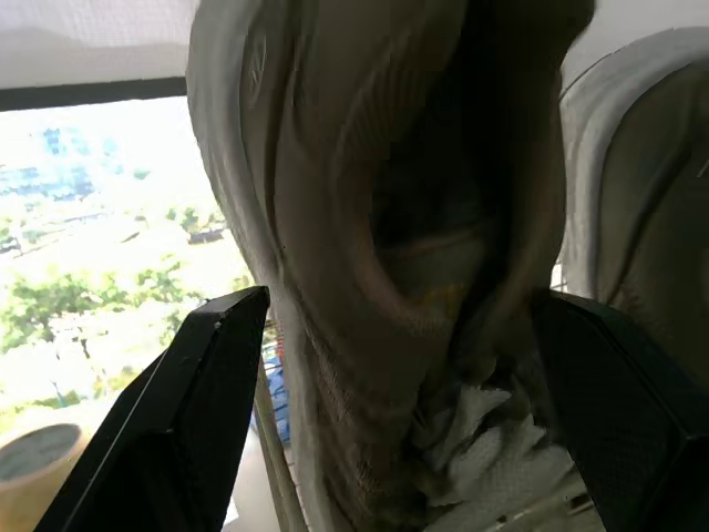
How much distance separates the camera from the grey shoe @ (334, 222)?
=> 7.7 cm.
How much distance separates the camera from point (676, 153)?
=> 15.4 cm.
How much distance separates the camera from point (599, 492)?
=> 7.6 cm.
How much distance separates the camera from point (574, 326)?
=> 8.4 cm.
How much distance separates the camera from point (225, 154)?
=> 11.3 cm.
How much distance separates the camera from point (359, 54)?
=> 6.5 cm.
